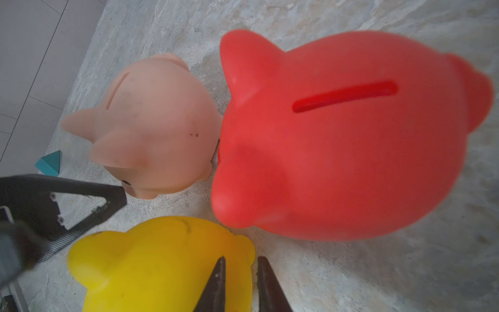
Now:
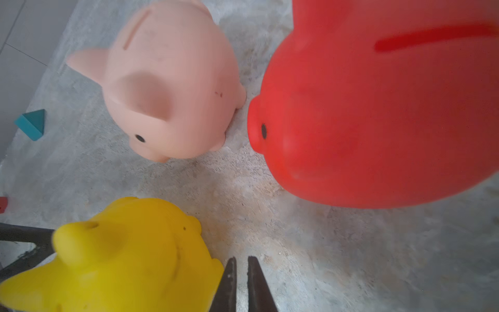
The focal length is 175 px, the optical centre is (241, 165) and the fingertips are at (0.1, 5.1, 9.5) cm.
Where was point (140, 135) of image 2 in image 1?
[125, 180]
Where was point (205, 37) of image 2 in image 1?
[174, 87]
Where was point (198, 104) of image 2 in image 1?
[173, 147]
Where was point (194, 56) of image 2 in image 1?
[164, 106]
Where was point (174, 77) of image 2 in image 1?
[149, 128]
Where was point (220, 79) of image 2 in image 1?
[194, 122]
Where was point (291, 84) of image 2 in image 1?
[235, 134]
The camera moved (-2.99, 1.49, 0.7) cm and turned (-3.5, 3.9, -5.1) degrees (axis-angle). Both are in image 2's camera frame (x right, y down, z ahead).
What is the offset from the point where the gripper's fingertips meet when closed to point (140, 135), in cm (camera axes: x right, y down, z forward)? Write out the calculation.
In image 1: (125, 180)
Lens distortion: small
With the camera's turn undone = (125, 180) rotated by (3.5, -3.9, 5.1) degrees = (107, 158)
Disparity in x = 107 - 140 = -33 px
Pixels from centre = 107 - 241 = -134 px
Depth = (focal length * move right - pixels from centre * move ahead) / disparity = (175 * (-2.99) - (-134) * 0.7) / (-33) = (-523.25 - (-93.8)) / (-33) = -429.45 / (-33) = 13.0 cm
Right of the camera = (x - centre x) * depth / focal length = (140 - 241) * 13.0 / 175 = -7.5 cm
Down from the camera = (y - centre y) * depth / focal length = (135 - 165) * 13.0 / 175 = -2.2 cm
Offset = (right, down, depth) - fingertips = (-7.5, -2.2, 13.0) - (0.1, 5.1, 9.5) = (-7.6, -7.3, 3.5) cm
Between the fingers? no
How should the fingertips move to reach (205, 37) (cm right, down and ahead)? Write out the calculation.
In image 1: (174, 87)
Lens distortion: small
With the camera's turn undone = (174, 87) rotated by (3.5, -3.9, 5.1) degrees = (166, 65)
Disparity in x = 166 - 205 = -39 px
Pixels from centre = 166 - 241 = -75 px
Depth = (focal length * move right - pixels from centre * move ahead) / disparity = (175 * (-2.99) - (-75) * 0.7) / (-39) = (-523.25 - (-52.5)) / (-39) = -470.75 / (-39) = 12.1 cm
Right of the camera: about -2.5 cm
Down from the camera: about -8.3 cm
Offset = (right, down, depth) - fingertips = (-2.5, -8.3, 12.1) - (0.1, 5.1, 9.5) = (-2.6, -13.4, 2.6) cm
Between the fingers? no
